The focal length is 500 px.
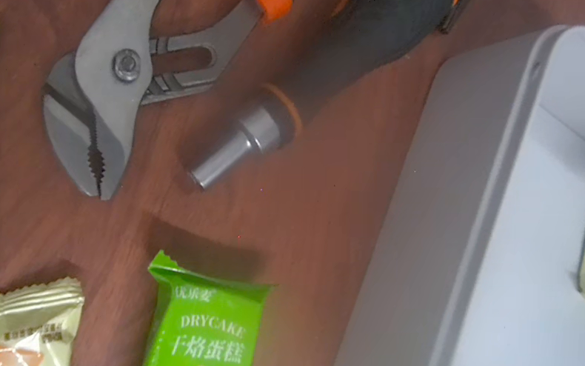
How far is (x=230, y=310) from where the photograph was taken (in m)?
0.19

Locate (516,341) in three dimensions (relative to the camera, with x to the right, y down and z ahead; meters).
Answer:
(0.115, 0.078, 0.283)

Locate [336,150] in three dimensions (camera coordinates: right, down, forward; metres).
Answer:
(0.018, -0.014, 0.230)

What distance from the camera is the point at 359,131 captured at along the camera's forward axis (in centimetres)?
23.6

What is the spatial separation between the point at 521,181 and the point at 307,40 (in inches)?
5.63

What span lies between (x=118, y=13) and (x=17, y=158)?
0.199 feet

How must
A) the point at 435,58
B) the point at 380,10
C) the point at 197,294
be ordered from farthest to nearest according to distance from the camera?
1. the point at 435,58
2. the point at 380,10
3. the point at 197,294

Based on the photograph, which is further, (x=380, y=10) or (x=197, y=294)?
(x=380, y=10)

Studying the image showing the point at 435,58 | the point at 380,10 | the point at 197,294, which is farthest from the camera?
the point at 435,58

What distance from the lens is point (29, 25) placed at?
0.17 metres

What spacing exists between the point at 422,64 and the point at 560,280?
0.14 m

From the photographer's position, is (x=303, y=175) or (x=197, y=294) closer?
(x=197, y=294)

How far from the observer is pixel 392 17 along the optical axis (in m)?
0.21

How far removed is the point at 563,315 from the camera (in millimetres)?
299

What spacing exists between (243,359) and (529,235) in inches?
6.97

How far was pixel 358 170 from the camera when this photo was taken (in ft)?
0.77

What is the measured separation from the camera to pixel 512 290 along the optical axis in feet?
0.93

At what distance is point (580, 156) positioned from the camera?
30.9 centimetres

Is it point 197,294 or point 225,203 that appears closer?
point 197,294

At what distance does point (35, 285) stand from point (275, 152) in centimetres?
10.7

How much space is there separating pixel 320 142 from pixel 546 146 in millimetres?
144

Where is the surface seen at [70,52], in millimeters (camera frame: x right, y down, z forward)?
(-83, -45, 173)

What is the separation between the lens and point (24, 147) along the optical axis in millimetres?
167
